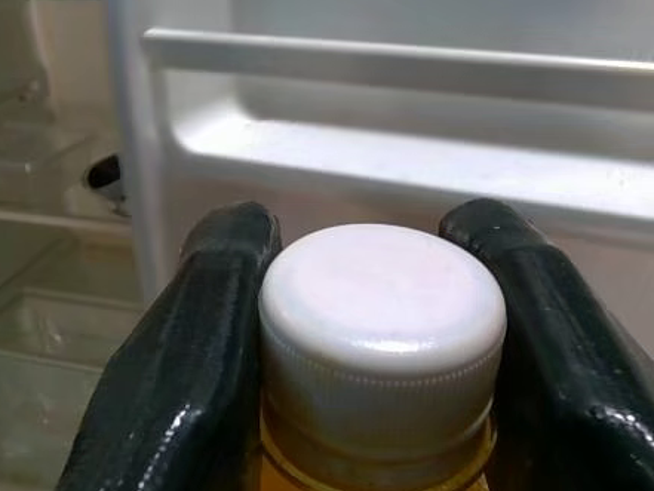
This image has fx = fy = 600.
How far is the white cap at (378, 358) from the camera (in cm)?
6.6
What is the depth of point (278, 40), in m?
0.21
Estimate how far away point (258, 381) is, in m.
0.07
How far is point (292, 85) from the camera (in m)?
0.23
